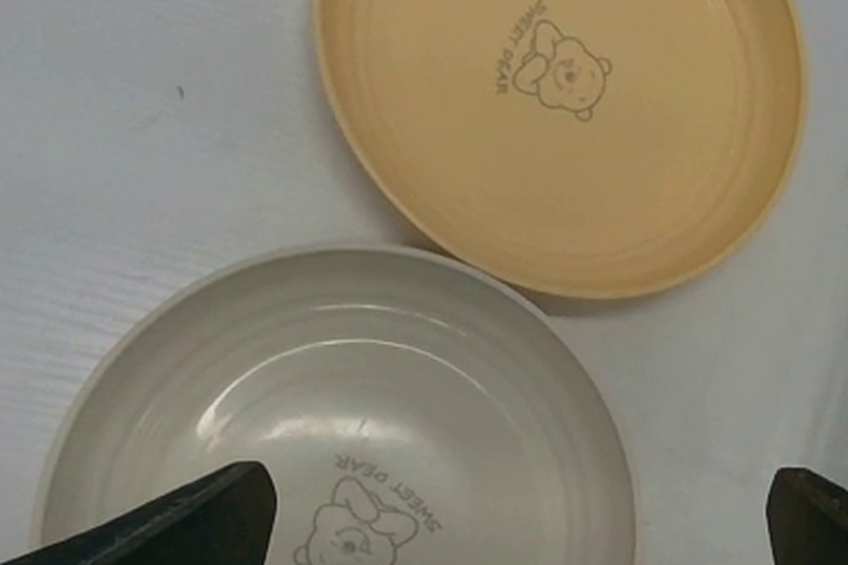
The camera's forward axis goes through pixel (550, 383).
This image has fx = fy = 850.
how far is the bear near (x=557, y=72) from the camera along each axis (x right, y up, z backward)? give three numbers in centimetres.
0.2, 12.6, -34.1
